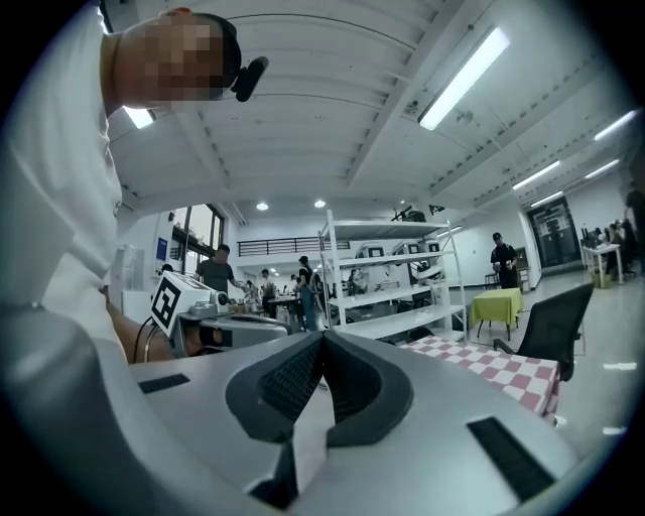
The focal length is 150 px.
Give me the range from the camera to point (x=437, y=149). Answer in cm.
about 171 cm
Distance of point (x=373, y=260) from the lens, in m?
about 1.60 m
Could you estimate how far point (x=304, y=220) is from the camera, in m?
about 7.61 m
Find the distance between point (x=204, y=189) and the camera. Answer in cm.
about 197 cm
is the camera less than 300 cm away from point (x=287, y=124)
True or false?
true
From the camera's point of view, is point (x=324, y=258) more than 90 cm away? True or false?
true
